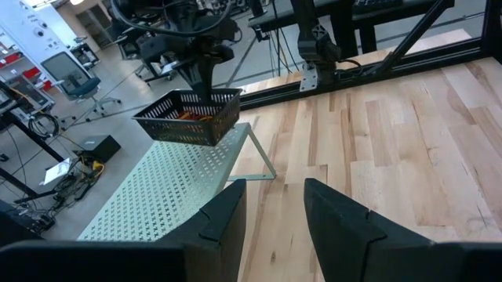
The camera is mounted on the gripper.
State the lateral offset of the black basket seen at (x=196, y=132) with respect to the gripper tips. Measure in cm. 9.6 centimetres to the left.
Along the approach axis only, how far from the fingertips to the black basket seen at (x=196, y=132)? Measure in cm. 26.5 centimetres.
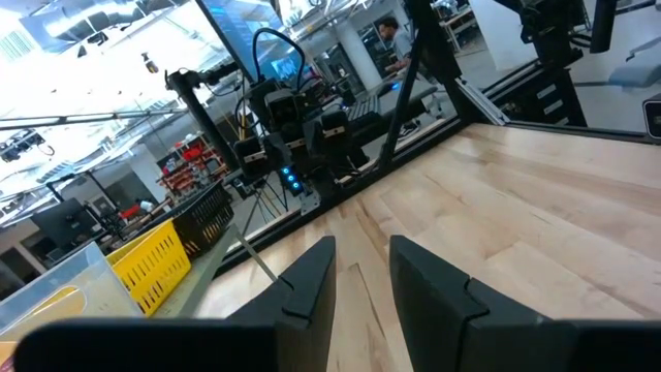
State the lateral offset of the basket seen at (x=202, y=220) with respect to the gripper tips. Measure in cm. 16.8 centimetres to the left.
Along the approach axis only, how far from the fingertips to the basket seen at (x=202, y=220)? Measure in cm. 26.5 centimetres.
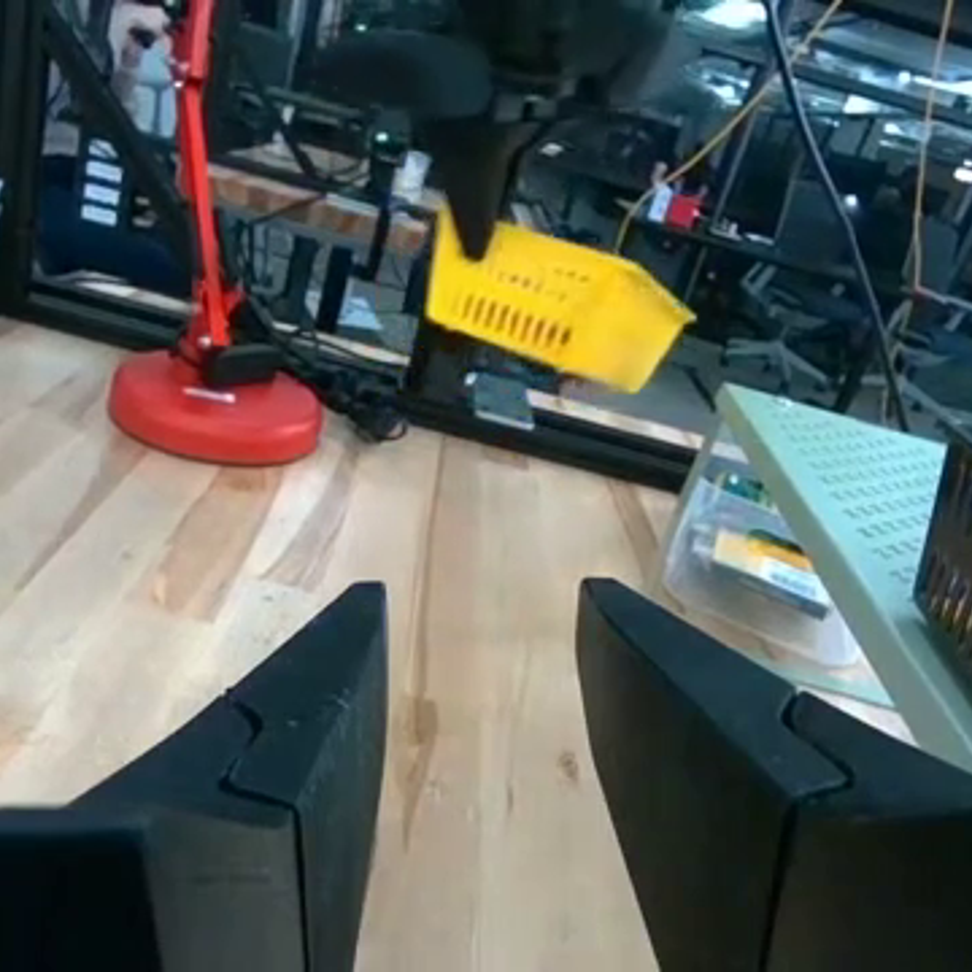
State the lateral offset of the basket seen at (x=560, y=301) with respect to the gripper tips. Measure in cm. 5.7 centimetres to the right.
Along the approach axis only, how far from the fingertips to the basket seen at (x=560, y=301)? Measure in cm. 34.0 centimetres.
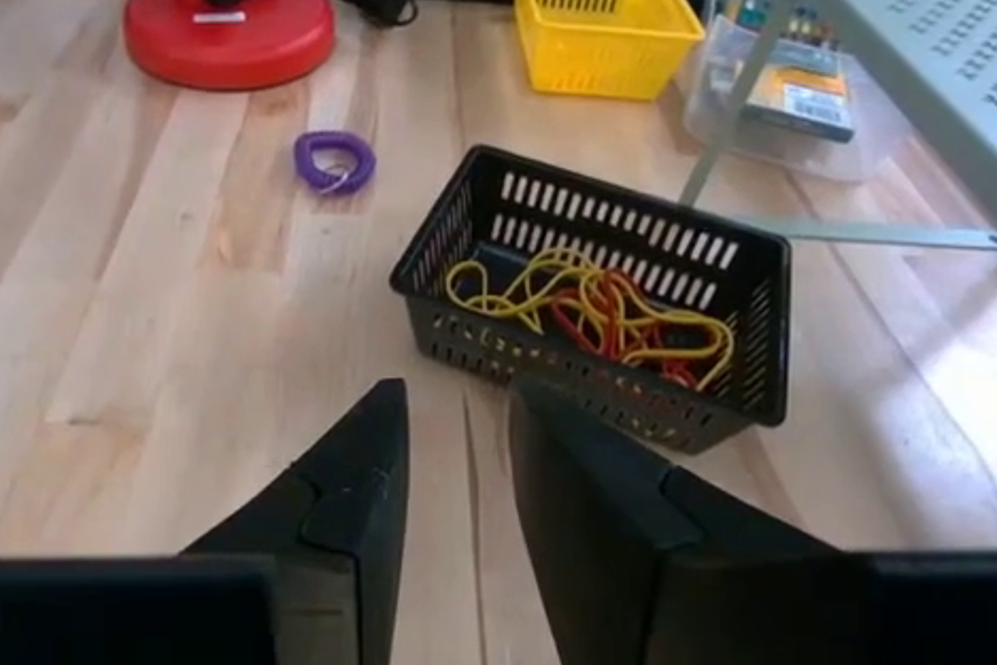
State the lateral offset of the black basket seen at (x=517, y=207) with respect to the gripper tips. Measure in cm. 4.5 centimetres to the right.
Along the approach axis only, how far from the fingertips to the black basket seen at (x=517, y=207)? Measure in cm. 24.9 centimetres.
